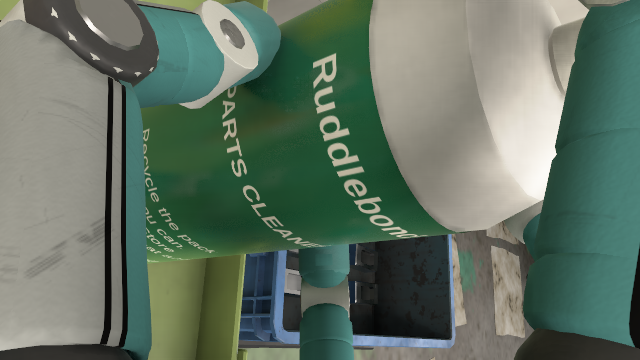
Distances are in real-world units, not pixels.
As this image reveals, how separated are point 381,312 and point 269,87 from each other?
2.937 feet

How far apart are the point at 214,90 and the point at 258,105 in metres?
0.02

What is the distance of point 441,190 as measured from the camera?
0.326 feet

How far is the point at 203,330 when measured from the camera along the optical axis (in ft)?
0.99

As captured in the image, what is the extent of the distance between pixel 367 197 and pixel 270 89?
0.03 m

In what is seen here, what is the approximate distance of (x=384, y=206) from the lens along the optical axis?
10.8 centimetres

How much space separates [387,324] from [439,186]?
892 millimetres

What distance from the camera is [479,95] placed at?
0.294 ft

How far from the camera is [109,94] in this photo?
0.197 feet

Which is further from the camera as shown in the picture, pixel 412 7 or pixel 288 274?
pixel 288 274

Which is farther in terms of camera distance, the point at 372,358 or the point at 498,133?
the point at 372,358

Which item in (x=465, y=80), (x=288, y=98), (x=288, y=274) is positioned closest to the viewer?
(x=465, y=80)

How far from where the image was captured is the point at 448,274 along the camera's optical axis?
34.89 inches

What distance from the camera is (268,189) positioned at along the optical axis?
12.2 cm

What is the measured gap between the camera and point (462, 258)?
257.5cm

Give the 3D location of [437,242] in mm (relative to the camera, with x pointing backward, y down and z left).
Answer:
(-917, 116, -218)

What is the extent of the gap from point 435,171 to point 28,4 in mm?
72

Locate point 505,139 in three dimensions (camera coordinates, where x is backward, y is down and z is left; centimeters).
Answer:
(-9.3, -0.8, -3.5)

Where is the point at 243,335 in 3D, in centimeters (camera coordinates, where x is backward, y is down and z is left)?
(-61.9, 19.5, 9.6)

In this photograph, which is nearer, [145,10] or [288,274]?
[145,10]

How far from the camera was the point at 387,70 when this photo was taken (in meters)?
0.10

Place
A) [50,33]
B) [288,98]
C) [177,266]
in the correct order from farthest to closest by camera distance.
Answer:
[177,266]
[288,98]
[50,33]

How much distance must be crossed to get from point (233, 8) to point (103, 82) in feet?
0.18
